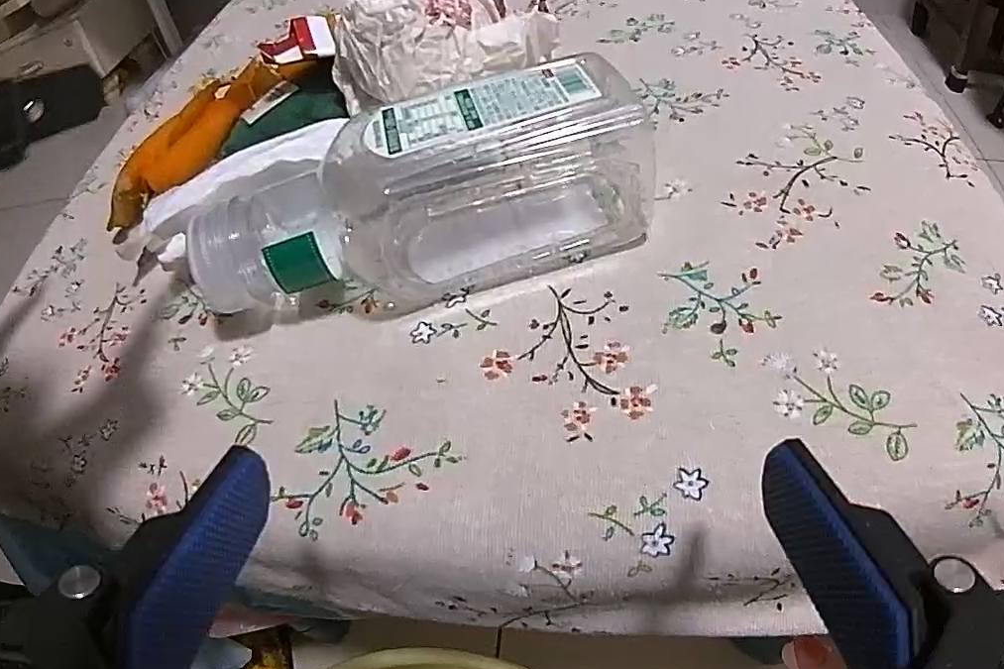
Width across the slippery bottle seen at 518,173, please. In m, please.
I'd put it at 0.067m.
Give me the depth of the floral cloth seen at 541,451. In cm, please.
It's 16.6cm away.
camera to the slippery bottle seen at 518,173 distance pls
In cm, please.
It's roughly 19.0cm from the lens.
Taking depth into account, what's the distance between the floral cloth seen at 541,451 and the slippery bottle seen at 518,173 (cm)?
roughly 8.5cm
